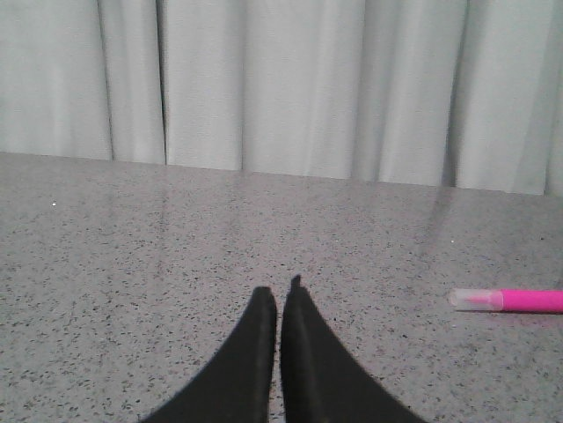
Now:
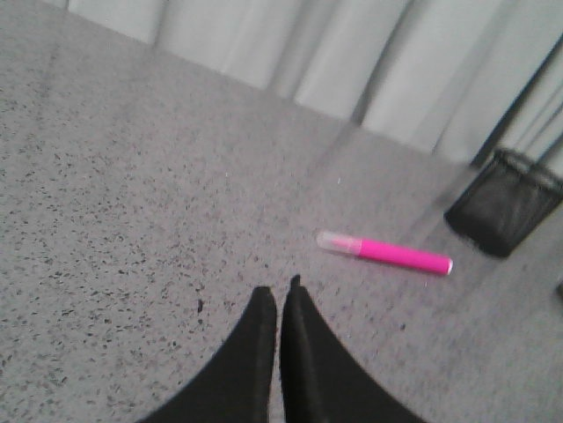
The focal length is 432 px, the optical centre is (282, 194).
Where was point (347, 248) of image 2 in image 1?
[488, 304]
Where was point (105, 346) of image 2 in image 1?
out of view
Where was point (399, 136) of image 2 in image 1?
[501, 186]
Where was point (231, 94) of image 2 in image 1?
[319, 190]
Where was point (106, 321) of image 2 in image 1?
hidden
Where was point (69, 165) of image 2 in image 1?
[196, 278]
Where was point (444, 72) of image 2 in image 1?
[525, 111]
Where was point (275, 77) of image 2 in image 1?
[355, 165]
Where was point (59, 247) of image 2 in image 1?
[203, 351]
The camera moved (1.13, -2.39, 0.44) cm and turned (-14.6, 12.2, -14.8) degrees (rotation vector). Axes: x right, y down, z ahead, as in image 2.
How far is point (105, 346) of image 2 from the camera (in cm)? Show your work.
Same point in image 1: out of view, so can't triangulate
Depth ≈ 20.9 cm
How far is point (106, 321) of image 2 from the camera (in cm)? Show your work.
Same point in image 1: hidden, so can't triangulate
Depth ≈ 22.0 cm
